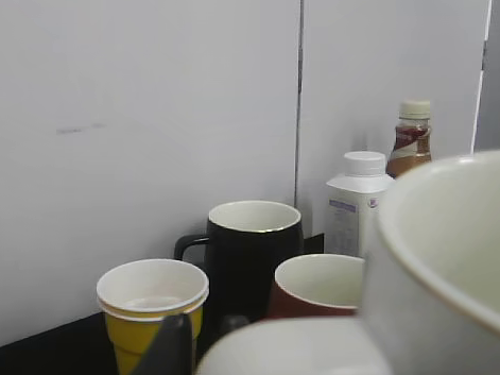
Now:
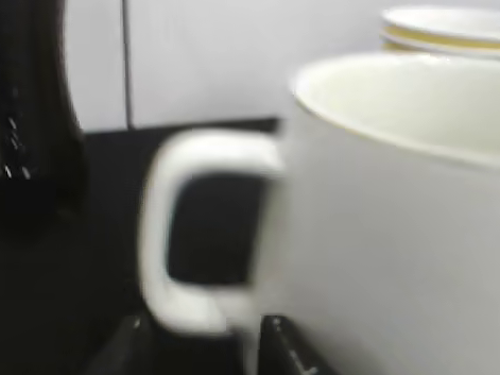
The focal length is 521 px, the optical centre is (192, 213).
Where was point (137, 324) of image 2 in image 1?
on the gripper
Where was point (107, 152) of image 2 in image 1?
out of view
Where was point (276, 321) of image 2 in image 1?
on the gripper
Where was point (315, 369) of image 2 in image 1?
on the gripper
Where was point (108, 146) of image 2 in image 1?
out of view
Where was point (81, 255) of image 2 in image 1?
out of view
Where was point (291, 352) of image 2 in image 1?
on the gripper
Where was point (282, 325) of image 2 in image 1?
on the gripper
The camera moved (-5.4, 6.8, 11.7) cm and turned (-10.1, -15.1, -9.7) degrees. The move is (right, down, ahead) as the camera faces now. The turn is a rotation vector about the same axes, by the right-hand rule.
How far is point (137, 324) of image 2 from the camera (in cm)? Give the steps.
Same point in image 1: it moves with the camera, so can't triangulate
Estimated depth ≈ 11.2 cm
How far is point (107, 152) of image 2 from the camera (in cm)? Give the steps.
Same point in image 1: out of view, so can't triangulate
Estimated depth ≈ 28.5 cm
